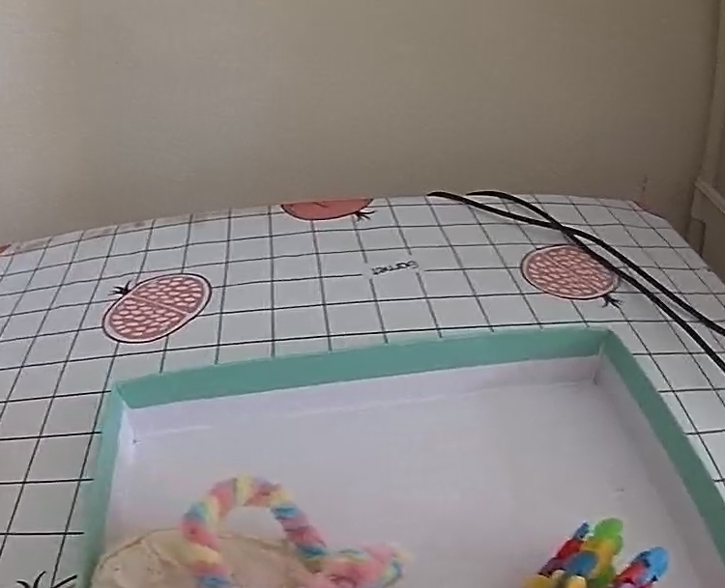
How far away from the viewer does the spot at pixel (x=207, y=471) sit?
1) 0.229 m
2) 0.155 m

1)

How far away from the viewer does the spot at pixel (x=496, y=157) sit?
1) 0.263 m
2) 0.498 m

2)

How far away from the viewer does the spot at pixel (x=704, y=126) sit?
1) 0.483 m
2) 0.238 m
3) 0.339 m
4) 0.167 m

1)

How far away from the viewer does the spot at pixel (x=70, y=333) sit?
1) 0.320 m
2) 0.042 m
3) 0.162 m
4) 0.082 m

1)

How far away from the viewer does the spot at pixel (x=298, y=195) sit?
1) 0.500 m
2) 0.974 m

1)

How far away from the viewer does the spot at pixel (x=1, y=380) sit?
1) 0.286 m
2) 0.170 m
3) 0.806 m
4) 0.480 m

1)

